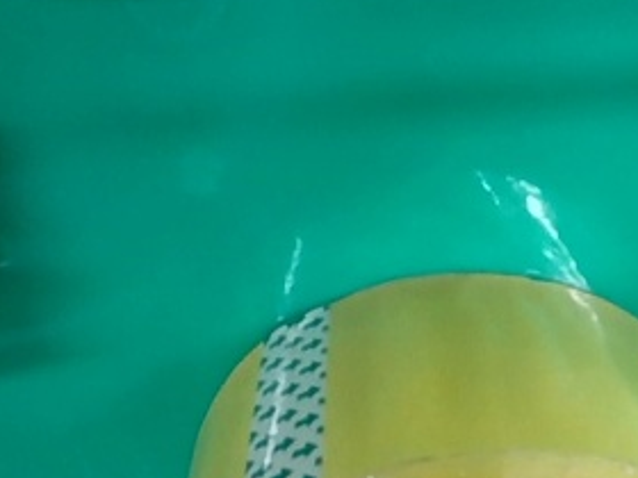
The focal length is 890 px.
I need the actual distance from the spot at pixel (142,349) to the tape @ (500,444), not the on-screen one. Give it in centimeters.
7.3

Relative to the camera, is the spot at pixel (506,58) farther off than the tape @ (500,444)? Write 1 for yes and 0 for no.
1

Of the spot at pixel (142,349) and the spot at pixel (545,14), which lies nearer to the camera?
spot at pixel (545,14)

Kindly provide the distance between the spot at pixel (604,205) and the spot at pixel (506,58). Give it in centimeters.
3.1

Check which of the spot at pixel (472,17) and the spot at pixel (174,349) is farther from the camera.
spot at pixel (174,349)

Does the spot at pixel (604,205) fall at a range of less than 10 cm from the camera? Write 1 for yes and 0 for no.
0

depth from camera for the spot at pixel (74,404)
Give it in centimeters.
16.9

